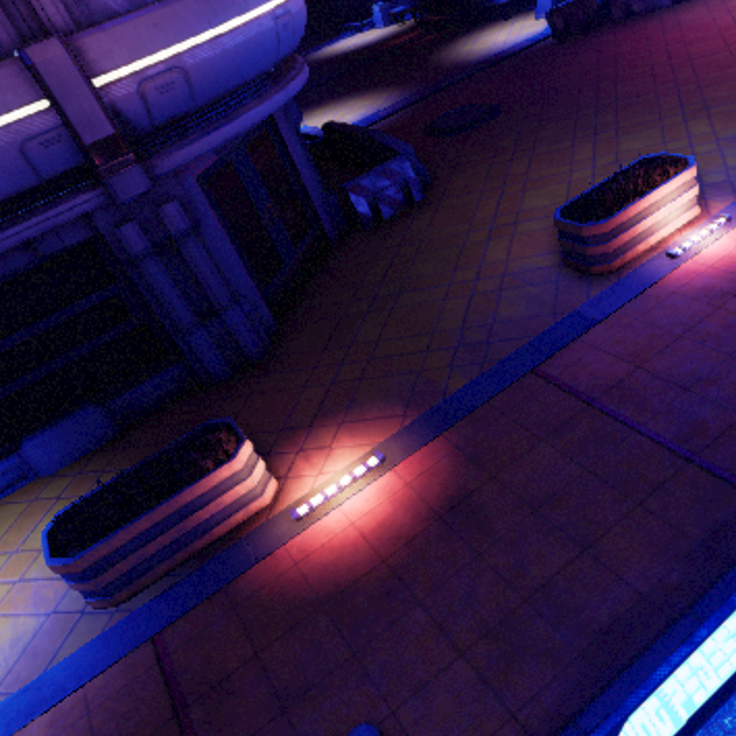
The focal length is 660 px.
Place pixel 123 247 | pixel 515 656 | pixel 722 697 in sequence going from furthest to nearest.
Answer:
pixel 123 247 → pixel 515 656 → pixel 722 697

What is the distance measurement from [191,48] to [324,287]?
4482 millimetres

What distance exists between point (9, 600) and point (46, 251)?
14.1 feet

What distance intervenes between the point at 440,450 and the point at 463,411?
2.10 ft

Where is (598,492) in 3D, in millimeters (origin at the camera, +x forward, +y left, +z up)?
(6081, -2245, -1209)

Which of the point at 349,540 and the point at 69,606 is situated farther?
the point at 69,606

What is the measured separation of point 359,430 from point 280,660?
302 centimetres

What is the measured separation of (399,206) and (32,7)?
6.97m

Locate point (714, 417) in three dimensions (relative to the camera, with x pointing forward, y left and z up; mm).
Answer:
(6218, -3525, -508)

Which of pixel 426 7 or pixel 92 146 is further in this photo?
pixel 426 7

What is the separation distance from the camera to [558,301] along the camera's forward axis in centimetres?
895

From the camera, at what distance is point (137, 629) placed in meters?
7.08

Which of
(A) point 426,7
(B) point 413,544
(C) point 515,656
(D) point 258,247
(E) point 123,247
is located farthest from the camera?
(A) point 426,7

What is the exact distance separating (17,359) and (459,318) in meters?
6.05

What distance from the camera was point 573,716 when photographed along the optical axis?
15.0ft

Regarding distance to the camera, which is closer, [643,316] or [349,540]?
[349,540]

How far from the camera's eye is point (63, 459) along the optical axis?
10.3 meters

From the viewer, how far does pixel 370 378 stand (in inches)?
362

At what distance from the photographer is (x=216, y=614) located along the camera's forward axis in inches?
269

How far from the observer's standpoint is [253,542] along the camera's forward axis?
24.4ft

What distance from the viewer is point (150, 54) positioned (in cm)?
830

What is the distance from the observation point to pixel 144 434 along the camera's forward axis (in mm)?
10272

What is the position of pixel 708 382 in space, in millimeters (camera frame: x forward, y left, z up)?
(6634, -3681, -159)
